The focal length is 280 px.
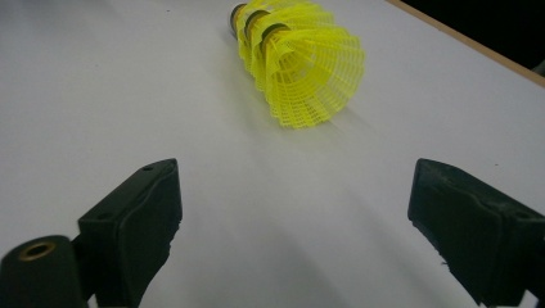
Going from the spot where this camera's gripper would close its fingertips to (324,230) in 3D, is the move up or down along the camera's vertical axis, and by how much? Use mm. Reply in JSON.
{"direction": "down", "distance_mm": 31}

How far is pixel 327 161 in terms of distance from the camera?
0.555ft

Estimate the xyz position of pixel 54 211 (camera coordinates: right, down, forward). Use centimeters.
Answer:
(-9.4, 2.5, 12.0)

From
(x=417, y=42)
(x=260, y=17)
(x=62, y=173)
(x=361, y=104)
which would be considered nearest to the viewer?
(x=62, y=173)

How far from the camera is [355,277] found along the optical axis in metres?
0.12

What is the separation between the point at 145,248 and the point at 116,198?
0.01 metres

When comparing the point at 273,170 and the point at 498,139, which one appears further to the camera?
the point at 498,139

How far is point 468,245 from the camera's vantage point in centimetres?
7.1

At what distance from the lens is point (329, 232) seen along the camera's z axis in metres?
0.14

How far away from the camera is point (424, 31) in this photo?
33.9cm

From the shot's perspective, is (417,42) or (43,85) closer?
(43,85)

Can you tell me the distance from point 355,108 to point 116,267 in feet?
0.61

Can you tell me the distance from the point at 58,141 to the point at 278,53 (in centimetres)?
12.6

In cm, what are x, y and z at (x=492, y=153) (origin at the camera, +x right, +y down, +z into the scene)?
(16.3, 0.0, 20.5)

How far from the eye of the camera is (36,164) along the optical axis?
133mm

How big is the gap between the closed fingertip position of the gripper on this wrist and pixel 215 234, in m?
0.05

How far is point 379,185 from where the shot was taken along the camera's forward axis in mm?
164

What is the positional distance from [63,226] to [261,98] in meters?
0.13

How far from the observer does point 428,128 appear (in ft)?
0.69

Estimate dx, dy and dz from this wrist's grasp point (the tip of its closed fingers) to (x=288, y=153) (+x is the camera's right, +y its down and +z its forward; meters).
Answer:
(0.001, -0.007, 0.055)

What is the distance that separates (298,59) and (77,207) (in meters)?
0.16

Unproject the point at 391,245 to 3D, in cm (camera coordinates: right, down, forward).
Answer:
(6.0, 4.6, 13.9)

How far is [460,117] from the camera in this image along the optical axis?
8.99 inches

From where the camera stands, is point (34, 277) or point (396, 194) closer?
point (34, 277)

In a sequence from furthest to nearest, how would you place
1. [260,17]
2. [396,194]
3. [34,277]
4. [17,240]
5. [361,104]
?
[361,104]
[260,17]
[396,194]
[17,240]
[34,277]

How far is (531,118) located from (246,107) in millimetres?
257

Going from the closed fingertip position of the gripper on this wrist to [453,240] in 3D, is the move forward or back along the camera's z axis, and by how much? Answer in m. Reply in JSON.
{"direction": "back", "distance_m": 0.037}
